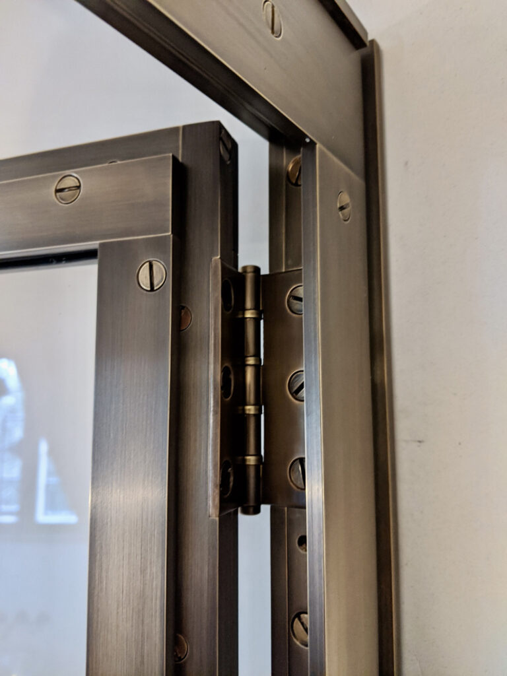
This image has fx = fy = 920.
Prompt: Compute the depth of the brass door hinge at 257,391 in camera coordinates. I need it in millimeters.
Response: 298 mm.

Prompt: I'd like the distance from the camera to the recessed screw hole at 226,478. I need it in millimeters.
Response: 289 mm.

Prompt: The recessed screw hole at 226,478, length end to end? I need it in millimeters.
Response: 11 mm.

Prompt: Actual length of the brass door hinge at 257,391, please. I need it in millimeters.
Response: 79 mm.

